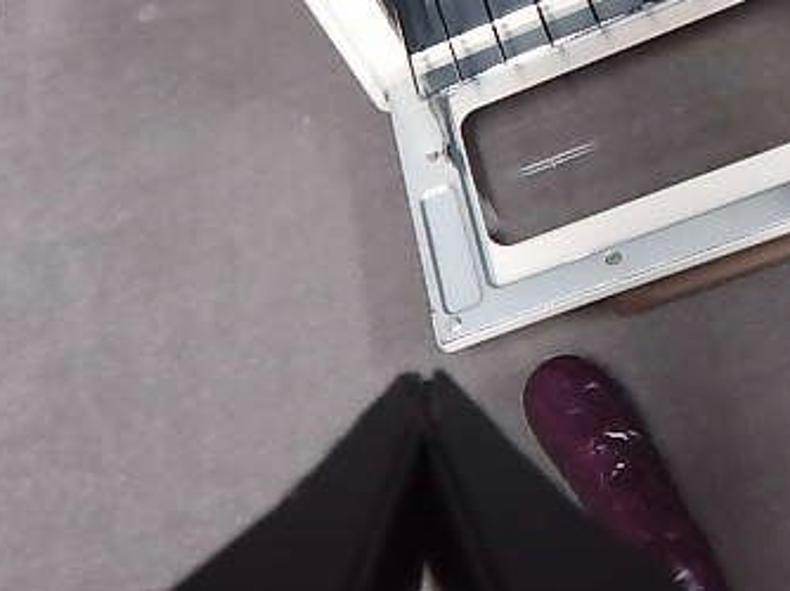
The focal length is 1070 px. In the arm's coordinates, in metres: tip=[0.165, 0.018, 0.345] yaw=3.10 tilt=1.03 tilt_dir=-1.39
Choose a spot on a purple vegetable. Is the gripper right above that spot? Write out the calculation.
Purple vegetable: pixel (618, 476)
Going straight down, the gripper lands: below the image
Offset right in the image ≈ -0.032 m
Offset up in the image ≈ 0.109 m
Image right, in the arm's axes = (cos(yaw), sin(yaw)) = (cos(3.10), sin(3.10)) = (-0.999, 0.042)
Image up, in the arm's axes = (-sin(yaw), cos(yaw)) = (-0.042, -0.999)
Move = offset right × image right + offset up × image up = -0.032 × (-0.999, 0.042) + 0.109 × (-0.042, -0.999) = (0.027, -0.110) m
Target = tip + move = (0.165, 0.018) + (0.027, -0.110) = (0.192, -0.092) m
Distance to move = √(0.027² + (-0.110)²) = 0.113 m
Lined up (within 0.02 m)? 0.113 ≥ 0.02, so no
